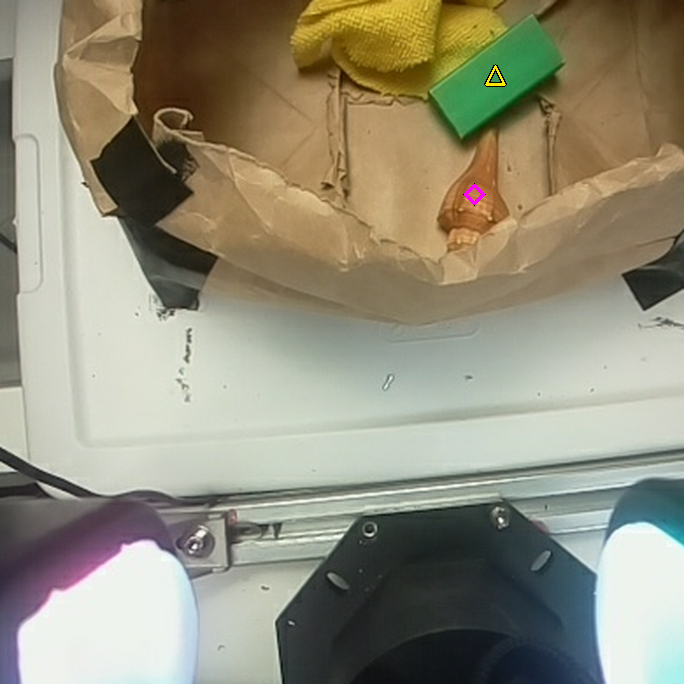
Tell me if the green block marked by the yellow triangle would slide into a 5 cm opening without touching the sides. Yes.
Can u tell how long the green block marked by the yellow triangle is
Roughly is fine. It comes to about 6 cm.
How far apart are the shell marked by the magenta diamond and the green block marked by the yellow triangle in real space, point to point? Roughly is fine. ~6 cm
